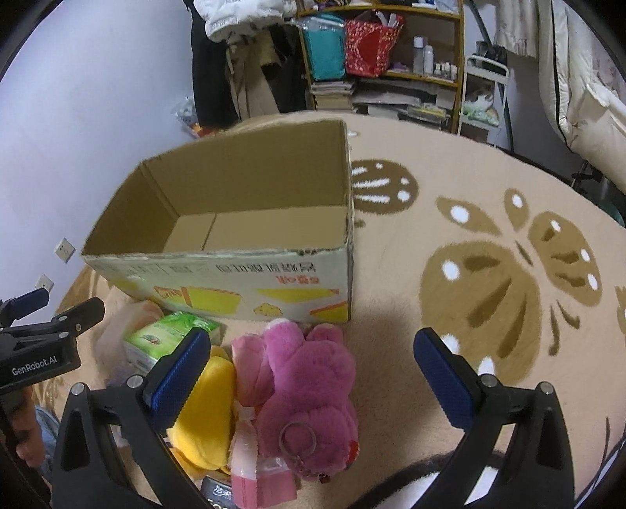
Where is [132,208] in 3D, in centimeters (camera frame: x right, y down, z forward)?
(-20.8, -5.9, 21.7)

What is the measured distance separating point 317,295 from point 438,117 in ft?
3.559

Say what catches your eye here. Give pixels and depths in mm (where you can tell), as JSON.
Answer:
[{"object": "black packet", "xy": [217, 491]}, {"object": "pink plush bear", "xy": [309, 388], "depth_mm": 129}, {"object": "empty cardboard box", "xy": [235, 282], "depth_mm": 149}, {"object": "green tissue pack", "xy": [168, 333], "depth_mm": 162}, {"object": "cluttered shelf", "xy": [384, 67], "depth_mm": 701}, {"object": "yellow plush", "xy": [204, 407], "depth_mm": 112}]

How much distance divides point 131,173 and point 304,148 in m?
0.202

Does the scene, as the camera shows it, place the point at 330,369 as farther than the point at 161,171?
No

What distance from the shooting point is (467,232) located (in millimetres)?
230

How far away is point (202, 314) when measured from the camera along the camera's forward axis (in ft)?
0.724

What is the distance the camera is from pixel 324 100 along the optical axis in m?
0.935

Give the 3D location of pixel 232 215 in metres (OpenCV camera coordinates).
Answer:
(-0.102, -0.056, 0.291)

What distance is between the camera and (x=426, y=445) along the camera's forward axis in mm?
128

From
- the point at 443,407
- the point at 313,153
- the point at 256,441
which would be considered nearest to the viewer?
the point at 443,407

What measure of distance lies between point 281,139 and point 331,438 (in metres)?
0.239

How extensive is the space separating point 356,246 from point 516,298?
0.182 m

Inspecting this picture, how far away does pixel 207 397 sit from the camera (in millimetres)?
118

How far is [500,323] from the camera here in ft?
0.557

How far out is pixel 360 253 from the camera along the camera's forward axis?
0.777 ft

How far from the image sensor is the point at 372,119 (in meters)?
0.433

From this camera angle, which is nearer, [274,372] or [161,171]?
[274,372]
